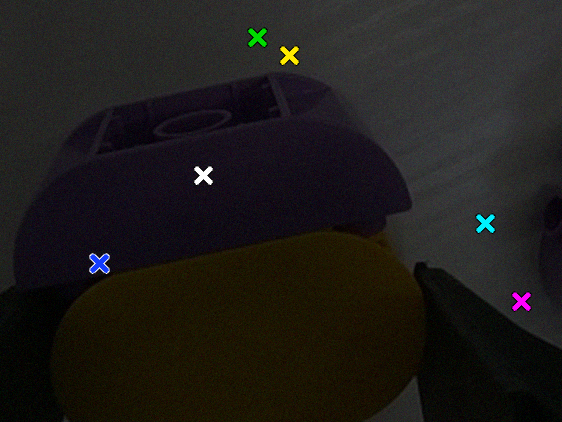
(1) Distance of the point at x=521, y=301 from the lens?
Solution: 16.8 centimeters
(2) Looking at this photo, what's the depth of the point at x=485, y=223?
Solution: 16.0 centimeters
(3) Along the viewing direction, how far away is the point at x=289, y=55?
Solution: 14.3 centimeters
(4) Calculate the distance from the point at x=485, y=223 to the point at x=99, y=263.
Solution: 8.1 centimeters
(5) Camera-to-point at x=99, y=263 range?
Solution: 11.9 centimeters
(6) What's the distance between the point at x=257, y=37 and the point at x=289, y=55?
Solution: 0.7 centimeters
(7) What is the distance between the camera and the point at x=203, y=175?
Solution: 11.6 centimeters
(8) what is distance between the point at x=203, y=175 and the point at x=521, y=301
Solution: 8.5 centimeters
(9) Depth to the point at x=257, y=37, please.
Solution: 14.1 centimeters
